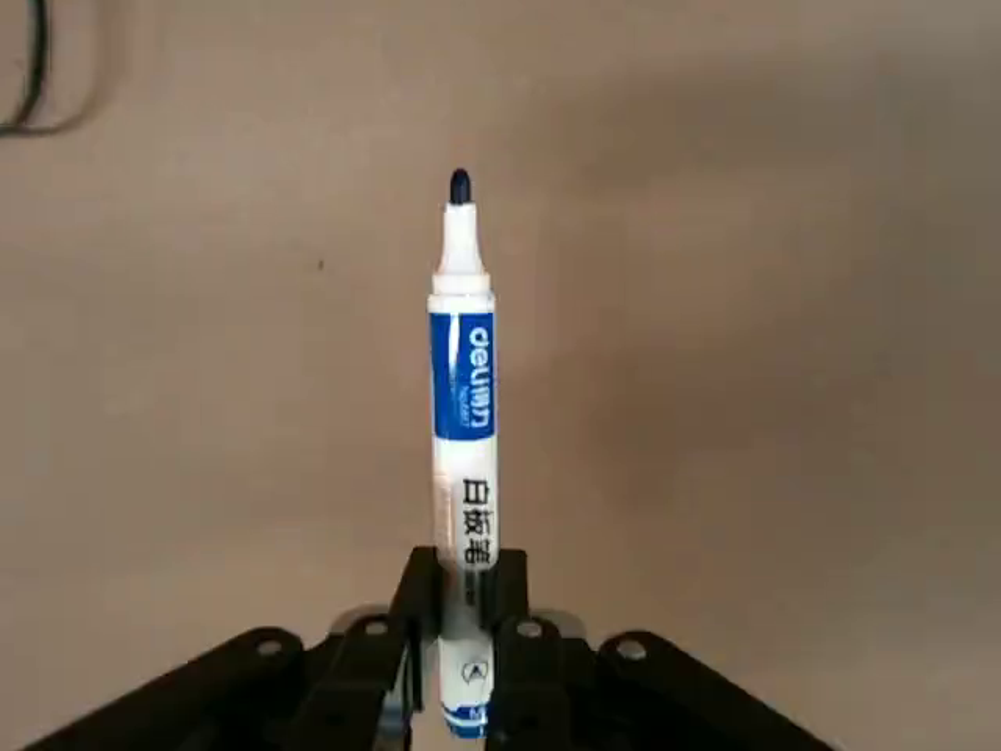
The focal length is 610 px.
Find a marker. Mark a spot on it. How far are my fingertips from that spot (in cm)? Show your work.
Where the fingertips would meet: at (471, 581), depth ≈ 15.6 cm
Marker: at (460, 304), depth ≈ 12.3 cm
Forward = object depth − fingertip depth = 12.3 − 15.6 = -3.3 cm
Right of the fingertips ≈ 0.0 cm
Down from the fingertips ≈ -6.7 cm
Total distance = √(forward² + right² + down²) = √((-3.3)² + 0.0² + (-6.7)²) = 7.5 cm
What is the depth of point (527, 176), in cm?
20.0
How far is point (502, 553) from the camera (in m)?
0.14
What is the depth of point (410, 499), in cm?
24.6
